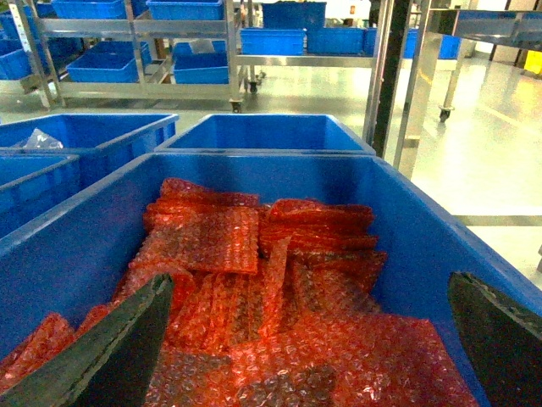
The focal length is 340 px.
Query: Can you confirm the blue bin at pixel (x=423, y=229) lies to the right of the end effector?
Result: yep
Query: how far forward along the gripper's pointing direction is the blue bin at pixel (x=423, y=229) relative to the finger tips
Result: 19.1 cm
